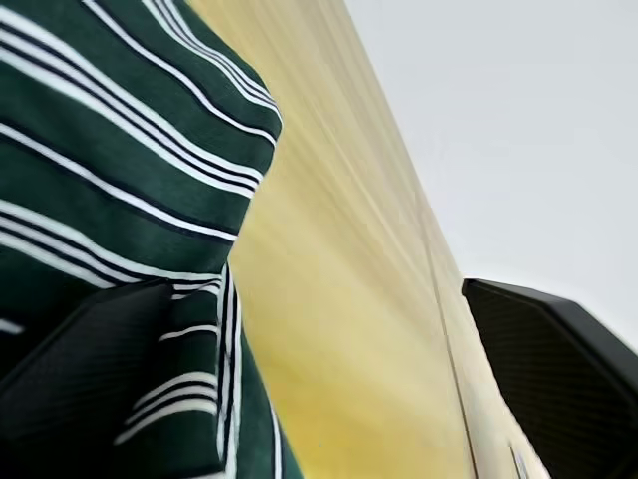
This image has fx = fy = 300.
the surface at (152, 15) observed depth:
111 mm
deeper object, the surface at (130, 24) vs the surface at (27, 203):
the surface at (130, 24)
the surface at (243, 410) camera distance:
103 mm
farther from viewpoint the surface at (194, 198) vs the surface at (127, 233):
the surface at (194, 198)
